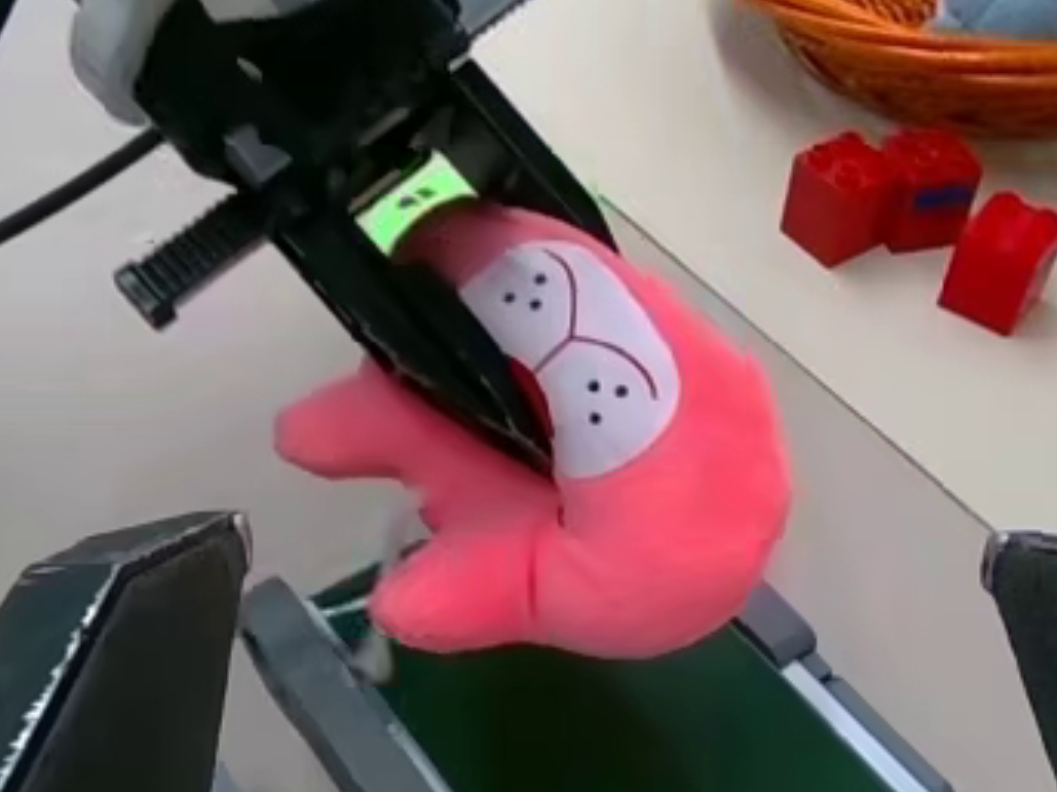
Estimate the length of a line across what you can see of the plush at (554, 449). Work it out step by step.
True size ≈ 8.6 cm
Edges: (416, 646), (668, 288)
Size in the image = √((668 − 416)² + (646 − 288)²) = 438 px
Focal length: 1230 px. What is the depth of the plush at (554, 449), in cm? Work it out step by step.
Depth = focal length × true size ÷ size in the image = 1230 × 8.6 ÷ 438 = 24.2 cm
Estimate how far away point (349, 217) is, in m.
0.243
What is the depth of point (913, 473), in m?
0.414
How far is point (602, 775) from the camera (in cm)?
26.9
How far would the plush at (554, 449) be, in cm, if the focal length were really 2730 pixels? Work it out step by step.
Depth = focal length × true size ÷ size in the image = 2730 × 8.6 ÷ 438 = 53.6 cm
